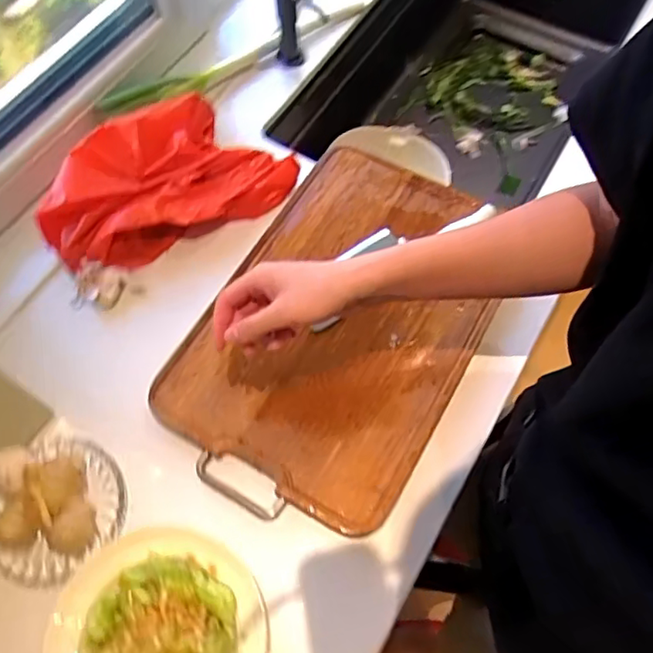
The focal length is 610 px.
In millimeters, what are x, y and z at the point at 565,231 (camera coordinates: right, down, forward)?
(198, -78, 505)

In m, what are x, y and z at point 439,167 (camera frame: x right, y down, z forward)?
(0.193, -0.271, 1.041)

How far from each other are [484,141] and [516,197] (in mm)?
125

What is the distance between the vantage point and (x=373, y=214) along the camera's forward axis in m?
0.770

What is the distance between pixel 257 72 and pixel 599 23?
26.72 inches

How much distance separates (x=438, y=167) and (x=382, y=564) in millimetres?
675

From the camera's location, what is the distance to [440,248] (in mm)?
526

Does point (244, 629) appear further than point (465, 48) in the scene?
No

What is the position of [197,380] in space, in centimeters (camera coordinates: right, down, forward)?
(-14.4, 6.0, 68.0)

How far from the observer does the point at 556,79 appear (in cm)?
119.7

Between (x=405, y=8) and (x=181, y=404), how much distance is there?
81.3 cm

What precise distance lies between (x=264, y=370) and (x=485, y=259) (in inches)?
11.25

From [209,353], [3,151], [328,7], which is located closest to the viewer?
[209,353]

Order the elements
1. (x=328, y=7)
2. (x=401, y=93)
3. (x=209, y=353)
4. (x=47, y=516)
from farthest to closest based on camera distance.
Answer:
(x=401, y=93) → (x=328, y=7) → (x=209, y=353) → (x=47, y=516)

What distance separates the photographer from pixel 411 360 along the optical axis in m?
0.688

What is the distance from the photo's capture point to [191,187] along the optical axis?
0.751m

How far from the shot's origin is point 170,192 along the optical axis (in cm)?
73.3

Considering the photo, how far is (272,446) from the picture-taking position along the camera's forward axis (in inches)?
25.91

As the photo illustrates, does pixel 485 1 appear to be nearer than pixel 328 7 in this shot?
No

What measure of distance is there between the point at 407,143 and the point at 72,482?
0.730 meters

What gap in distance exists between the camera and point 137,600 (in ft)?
1.859

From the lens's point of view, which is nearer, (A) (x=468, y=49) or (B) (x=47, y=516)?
(B) (x=47, y=516)

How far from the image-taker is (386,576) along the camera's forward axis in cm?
61.8
